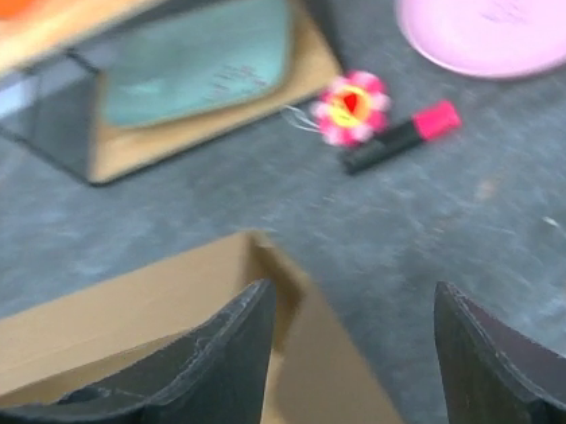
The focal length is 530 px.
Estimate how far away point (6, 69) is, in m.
0.41
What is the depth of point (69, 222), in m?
0.56
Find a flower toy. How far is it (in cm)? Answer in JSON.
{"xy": [349, 112], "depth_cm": 47.1}
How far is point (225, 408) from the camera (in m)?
0.10
